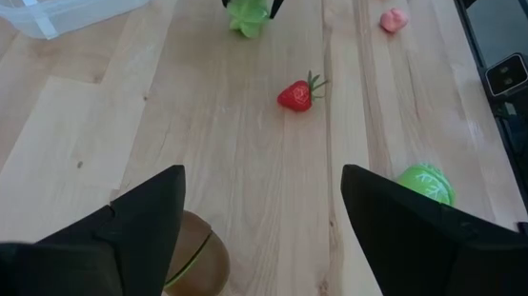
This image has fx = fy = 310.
Q1. One person says the strawberry near (296, 97) is left of the brown toy kiwi in the camera view; another says right. Which word did the correct person use: right or left?
a. right
b. left
A1. a

Q2. If a scanner read the photo column by column starting from the right, which would it reach first: the strawberry near (296, 97) or the brown toy kiwi?
a. the brown toy kiwi
b. the strawberry
A2. b

Q3. Moving straight from the camera at a steady speed, which of the strawberry near (296, 97) or the brown toy kiwi would be reached sooner?
a. the brown toy kiwi
b. the strawberry
A3. a

Q4. Viewing this photo on a small screen that starts at the top and scrolls down, which of the brown toy kiwi or the strawberry near (296, 97) comes into view first?
a. the brown toy kiwi
b. the strawberry
A4. b

Q5. Viewing this photo on a small screen that starts at the top and scrolls down, which of the brown toy kiwi or the strawberry near (296, 97) comes into view first?
a. the strawberry
b. the brown toy kiwi
A5. a

